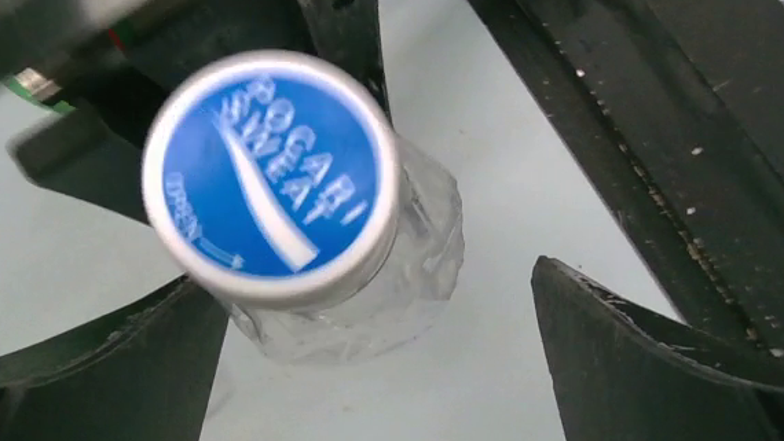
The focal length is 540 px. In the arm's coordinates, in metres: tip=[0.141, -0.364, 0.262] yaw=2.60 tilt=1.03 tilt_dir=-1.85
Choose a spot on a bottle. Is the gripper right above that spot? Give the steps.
Bottle: at (288, 198)
Going straight down, the gripper lands at: (526, 263)
Offset right in the picture: about 0.028 m (measured in the arm's xy plane; from this camera angle, the point appears left of the landing spot)
Offset up in the picture: about 0.010 m
Picture right, in the arm's axes = (cos(yaw), sin(yaw)) = (cos(2.60), sin(2.60)) = (-0.857, 0.516)
Picture up, in the arm's axes = (-sin(yaw), cos(yaw)) = (-0.516, -0.857)
Move = offset right * picture right + offset up * picture up = 0.028 * (-0.857, 0.516) + 0.010 * (-0.516, -0.857) = (-0.029, 0.006) m
New position = tip + move = (0.141, -0.364) + (-0.029, 0.006) = (0.112, -0.358) m
Length of the move = sqrt((-0.029)^2 + 0.006^2) = 0.030 m
Lined up (within 0.02 m)? 0.030 >= 0.02, so no
